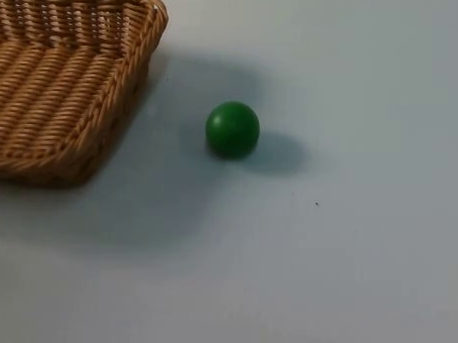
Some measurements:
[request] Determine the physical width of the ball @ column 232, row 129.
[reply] About 1.7 in, judging by the image.
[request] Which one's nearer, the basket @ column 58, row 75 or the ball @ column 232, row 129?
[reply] The ball, I think.
